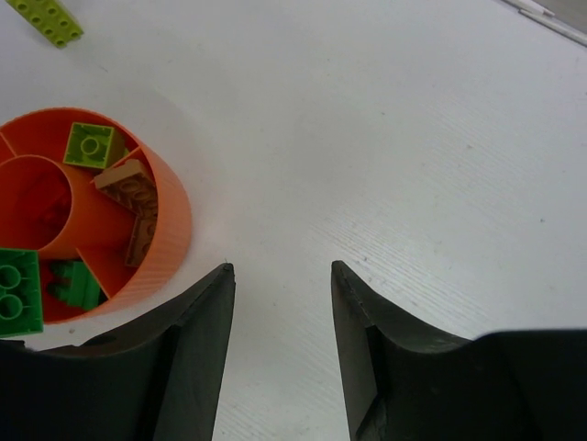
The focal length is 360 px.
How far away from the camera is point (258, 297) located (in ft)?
1.062

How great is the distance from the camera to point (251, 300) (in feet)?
1.062

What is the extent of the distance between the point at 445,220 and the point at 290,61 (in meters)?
0.212

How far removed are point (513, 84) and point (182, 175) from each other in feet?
1.076

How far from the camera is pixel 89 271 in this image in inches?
10.15

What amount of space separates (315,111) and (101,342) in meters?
0.309

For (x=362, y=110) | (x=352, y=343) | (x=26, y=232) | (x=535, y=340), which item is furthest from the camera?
(x=362, y=110)

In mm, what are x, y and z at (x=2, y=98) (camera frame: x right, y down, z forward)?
(-292, -124, 358)

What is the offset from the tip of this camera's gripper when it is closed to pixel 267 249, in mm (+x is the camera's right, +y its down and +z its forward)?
(-20, 4, 180)

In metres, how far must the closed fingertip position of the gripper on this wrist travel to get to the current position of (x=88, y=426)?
0.101

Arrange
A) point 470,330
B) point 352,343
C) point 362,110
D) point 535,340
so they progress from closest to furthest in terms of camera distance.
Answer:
point 535,340
point 352,343
point 470,330
point 362,110

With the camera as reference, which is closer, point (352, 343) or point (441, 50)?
point (352, 343)

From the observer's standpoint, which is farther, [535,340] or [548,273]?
[548,273]

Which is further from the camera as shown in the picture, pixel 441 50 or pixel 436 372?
pixel 441 50

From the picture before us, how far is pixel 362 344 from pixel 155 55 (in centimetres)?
37.3

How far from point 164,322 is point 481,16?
415 mm

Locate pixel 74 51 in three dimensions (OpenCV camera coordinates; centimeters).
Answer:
(-22.3, -17.3, 36.2)

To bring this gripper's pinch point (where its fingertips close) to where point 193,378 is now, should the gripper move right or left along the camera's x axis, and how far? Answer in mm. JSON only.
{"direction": "left", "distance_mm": 20}

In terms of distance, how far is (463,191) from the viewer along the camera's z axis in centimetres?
33.2

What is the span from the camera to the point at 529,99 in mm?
343

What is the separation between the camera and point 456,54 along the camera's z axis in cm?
35.1

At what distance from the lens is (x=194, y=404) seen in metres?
0.090

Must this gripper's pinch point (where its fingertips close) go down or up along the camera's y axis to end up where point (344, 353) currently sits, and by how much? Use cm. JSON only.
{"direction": "down", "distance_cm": 2.1}

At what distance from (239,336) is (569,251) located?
0.304m

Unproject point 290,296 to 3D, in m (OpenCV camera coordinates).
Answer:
(-0.005, 0.065, 0.323)

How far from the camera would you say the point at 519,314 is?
12.41 inches

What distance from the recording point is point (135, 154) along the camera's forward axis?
0.245m
